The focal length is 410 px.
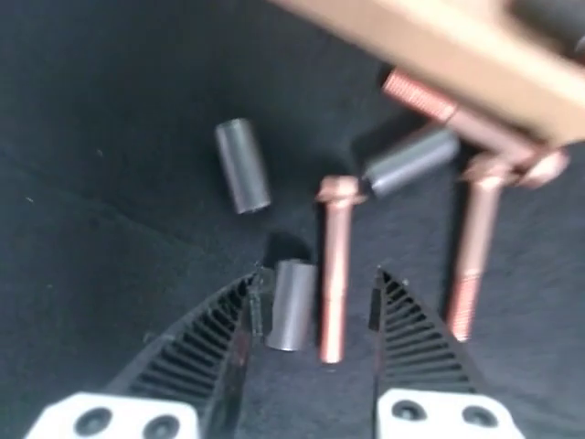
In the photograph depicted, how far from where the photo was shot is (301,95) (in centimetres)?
17.3

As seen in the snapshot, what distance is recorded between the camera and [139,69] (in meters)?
0.176

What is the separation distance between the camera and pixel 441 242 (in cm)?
16.9

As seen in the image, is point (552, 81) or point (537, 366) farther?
point (537, 366)

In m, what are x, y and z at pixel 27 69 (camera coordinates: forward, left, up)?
(0.177, 0.119, 0.065)

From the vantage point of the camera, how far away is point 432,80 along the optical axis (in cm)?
16.7

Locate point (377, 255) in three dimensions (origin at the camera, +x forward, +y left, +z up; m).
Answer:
(0.169, -0.031, -0.015)

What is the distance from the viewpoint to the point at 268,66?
17.4 centimetres

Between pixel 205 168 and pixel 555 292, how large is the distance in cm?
15.1

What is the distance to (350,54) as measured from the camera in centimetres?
17.3

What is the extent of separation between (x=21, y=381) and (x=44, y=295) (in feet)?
0.125

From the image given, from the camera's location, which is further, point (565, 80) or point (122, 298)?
point (122, 298)

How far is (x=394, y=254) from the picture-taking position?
16.9 centimetres

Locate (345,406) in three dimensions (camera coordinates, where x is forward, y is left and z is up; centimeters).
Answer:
(16.9, -1.7, -7.6)

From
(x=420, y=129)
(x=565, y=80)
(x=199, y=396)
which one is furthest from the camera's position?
(x=420, y=129)

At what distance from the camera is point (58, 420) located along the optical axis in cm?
7.1

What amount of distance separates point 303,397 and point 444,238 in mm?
87

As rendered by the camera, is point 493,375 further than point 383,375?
Yes

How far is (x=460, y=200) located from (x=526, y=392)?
8.2 centimetres

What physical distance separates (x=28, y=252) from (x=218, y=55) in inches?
4.55

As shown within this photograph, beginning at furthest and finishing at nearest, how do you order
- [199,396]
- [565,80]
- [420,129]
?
[420,129], [565,80], [199,396]

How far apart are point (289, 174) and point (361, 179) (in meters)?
0.030

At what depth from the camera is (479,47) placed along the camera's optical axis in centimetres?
13.3
